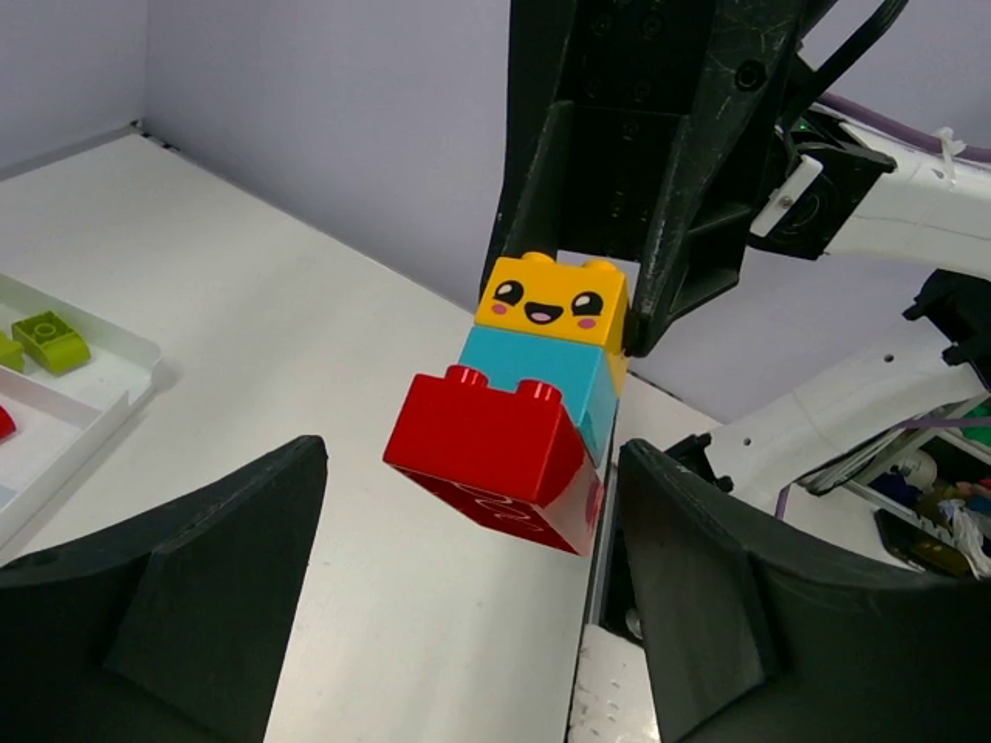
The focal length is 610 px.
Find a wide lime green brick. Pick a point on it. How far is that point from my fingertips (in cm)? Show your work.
Where the fingertips would meet: at (466, 449), depth ≈ 14.9 cm
Wide lime green brick: at (47, 336), depth ≈ 47.4 cm
Ahead = object depth − fingertip depth = 47.4 − 14.9 = 32.5 cm
Right of the fingertips ≈ -34.5 cm
Down from the fingertips ≈ -5.2 cm
Distance = √(ahead² + right² + down²) = √(32.5² + (-34.5)² + (-5.2)²) = 47.7 cm
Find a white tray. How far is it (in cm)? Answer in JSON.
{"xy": [67, 414], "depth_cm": 45.0}
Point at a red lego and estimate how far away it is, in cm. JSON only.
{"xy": [500, 455], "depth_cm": 10.7}
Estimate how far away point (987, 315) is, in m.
0.41
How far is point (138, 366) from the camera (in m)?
0.52
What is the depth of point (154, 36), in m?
0.73
